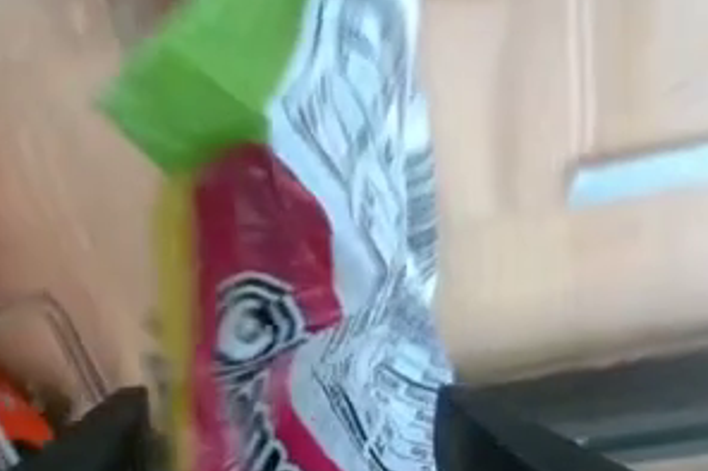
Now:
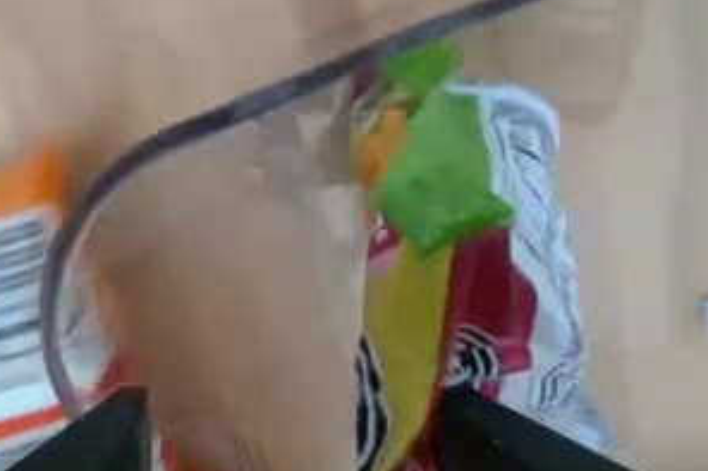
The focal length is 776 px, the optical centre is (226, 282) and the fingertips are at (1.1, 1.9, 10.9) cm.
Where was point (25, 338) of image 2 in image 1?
out of view
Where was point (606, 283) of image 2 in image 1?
[461, 154]
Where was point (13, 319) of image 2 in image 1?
out of view
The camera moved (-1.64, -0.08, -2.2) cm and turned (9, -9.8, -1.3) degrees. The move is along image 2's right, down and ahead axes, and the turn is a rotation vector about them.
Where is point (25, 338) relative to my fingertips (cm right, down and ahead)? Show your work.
Match in image 1: out of view, so can't triangulate
Depth ≈ 19.6 cm
Right of the camera = (x - centre x) × depth / focal length = (25 - 226) × 19.6 / 776 = -5.1 cm
Down from the camera = (y - centre y) × depth / focal length = (338 - 282) × 19.6 / 776 = 1.4 cm
From the fingertips = (right, down, depth) - fingertips = (-5.1, 1.4, 19.6) - (1.1, 1.9, 10.9) = (-6.2, -0.5, 8.7) cm
If I closed now, would that point be between the fingertips? no
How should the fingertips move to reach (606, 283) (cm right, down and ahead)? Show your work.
Match in image 1: (461, 154)
Lens distortion: too large to triangulate
Depth ≈ 19.7 cm
Right of the camera = (x - centre x) × depth / focal length = (606 - 226) × 19.7 / 776 = 9.6 cm
Down from the camera = (y - centre y) × depth / focal length = (283 - 282) × 19.7 / 776 = 0.0 cm
From the fingertips = (right, down, depth) - fingertips = (9.6, 0.0, 19.7) - (1.1, 1.9, 10.9) = (8.5, -1.9, 8.8) cm
If I closed now, would that point be between the fingertips? no
